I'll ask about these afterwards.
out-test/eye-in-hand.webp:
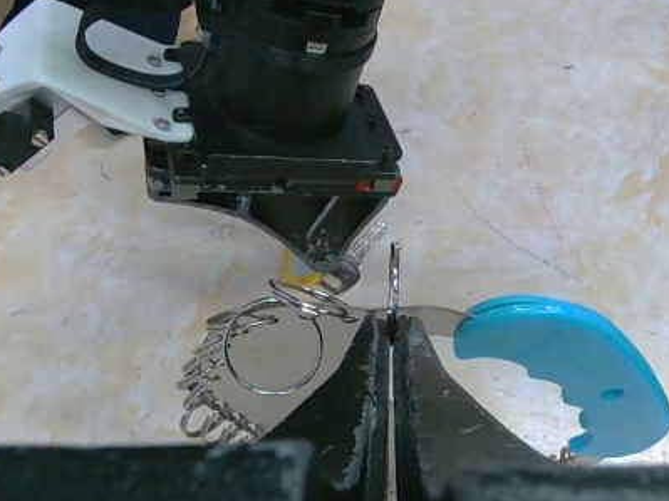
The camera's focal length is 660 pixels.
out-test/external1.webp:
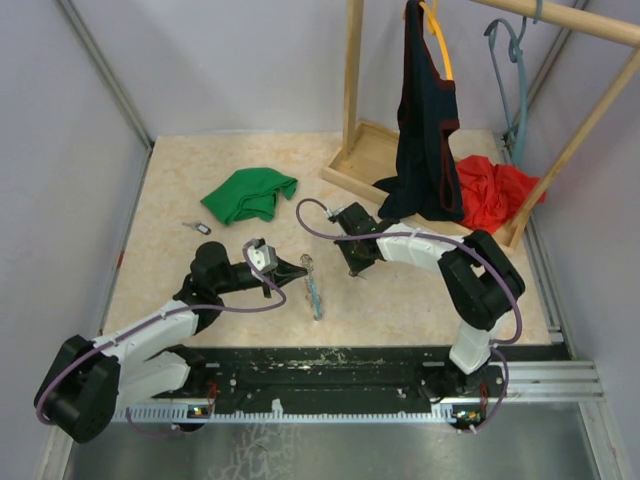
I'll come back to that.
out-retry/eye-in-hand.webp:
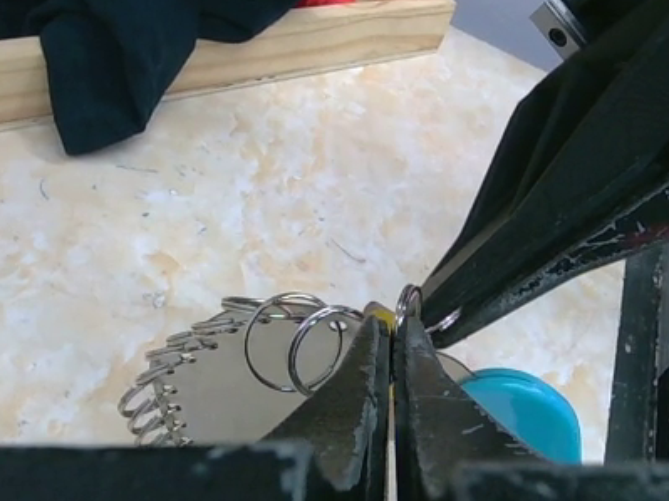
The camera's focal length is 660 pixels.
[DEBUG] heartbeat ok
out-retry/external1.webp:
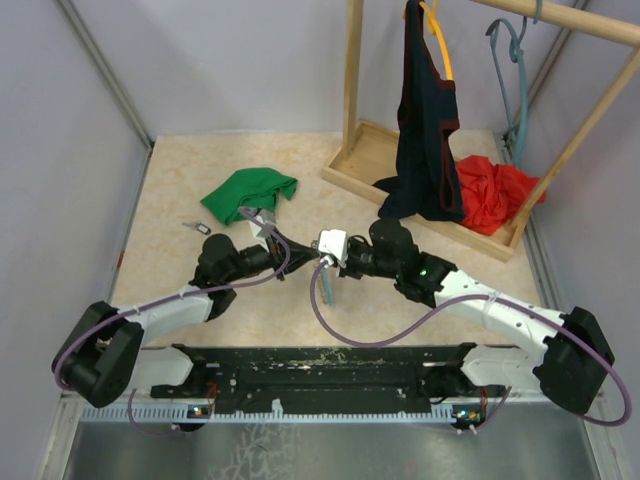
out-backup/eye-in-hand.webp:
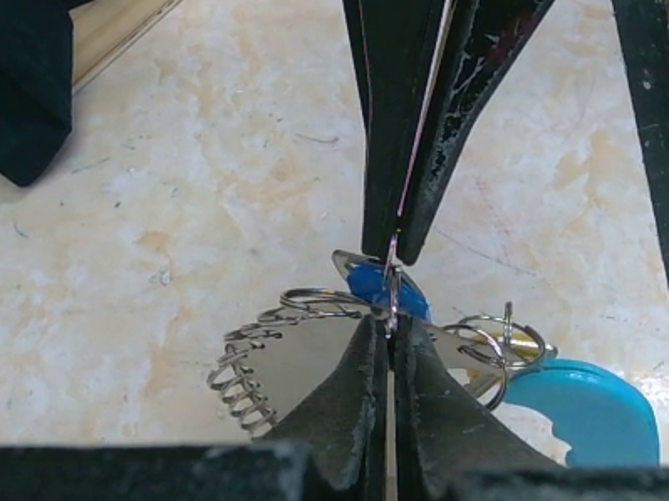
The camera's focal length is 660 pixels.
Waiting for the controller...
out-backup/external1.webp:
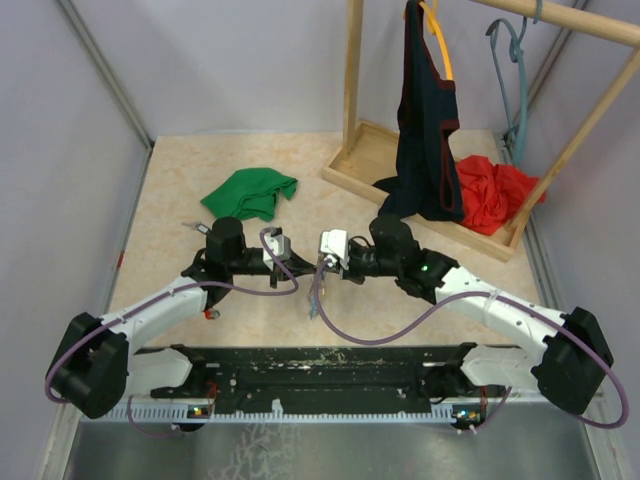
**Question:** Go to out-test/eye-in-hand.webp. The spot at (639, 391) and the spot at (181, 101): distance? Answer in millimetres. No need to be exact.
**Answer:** Estimated: 183 mm.

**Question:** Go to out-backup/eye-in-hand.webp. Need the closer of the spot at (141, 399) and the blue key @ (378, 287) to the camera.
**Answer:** That would be the blue key @ (378, 287).

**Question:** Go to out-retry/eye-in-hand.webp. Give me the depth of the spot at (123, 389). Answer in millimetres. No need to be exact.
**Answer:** The spot at (123, 389) sits about 325 mm away.

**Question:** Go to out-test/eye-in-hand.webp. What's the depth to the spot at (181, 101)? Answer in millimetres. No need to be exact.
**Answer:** Somewhere near 243 mm.

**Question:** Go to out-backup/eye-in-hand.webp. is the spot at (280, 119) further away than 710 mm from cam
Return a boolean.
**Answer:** False

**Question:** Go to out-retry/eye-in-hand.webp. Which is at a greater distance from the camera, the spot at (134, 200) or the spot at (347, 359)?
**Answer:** The spot at (134, 200) is deeper.

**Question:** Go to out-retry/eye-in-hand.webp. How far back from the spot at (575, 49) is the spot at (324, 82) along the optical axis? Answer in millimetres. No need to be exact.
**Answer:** 362 mm behind.

